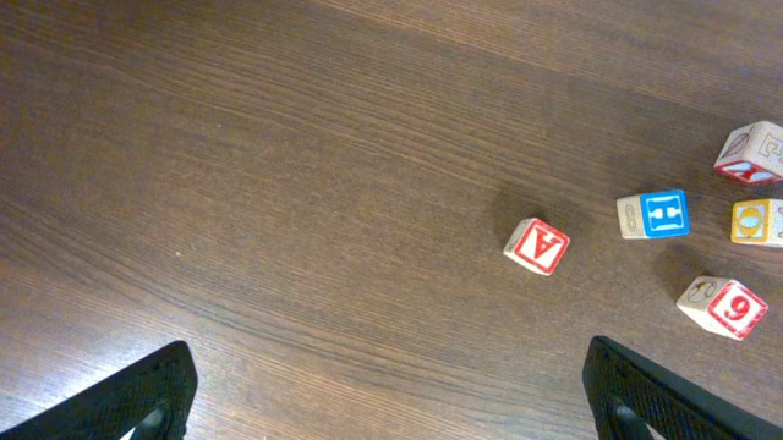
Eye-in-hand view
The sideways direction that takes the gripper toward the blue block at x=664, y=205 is right.
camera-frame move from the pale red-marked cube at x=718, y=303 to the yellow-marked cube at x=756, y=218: 3.5 cm to the right, 5.7 cm up and 1.0 cm forward
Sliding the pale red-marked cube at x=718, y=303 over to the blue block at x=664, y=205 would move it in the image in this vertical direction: up.
